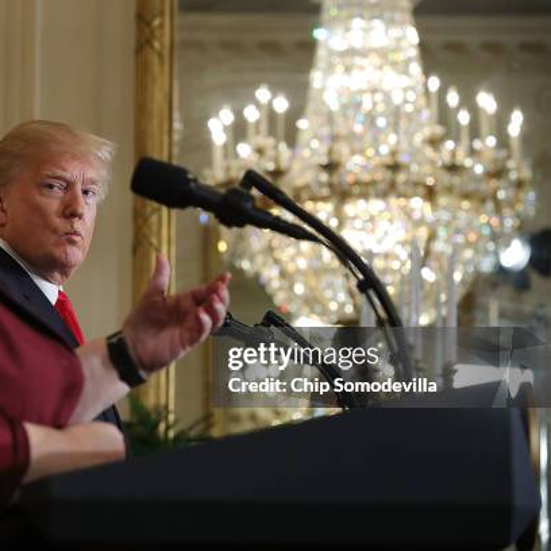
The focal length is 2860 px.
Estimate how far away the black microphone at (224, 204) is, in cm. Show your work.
Edge pixels: (133, 171), (318, 238)
True size across the line of sight ≈ 17.5 cm
Size in the image = √((318 − 133)² + (238 − 171)²) = 197 px
Distance = focal length × true size ÷ size in the image = 2860 × 17.5 ÷ 197 = 254.1 cm
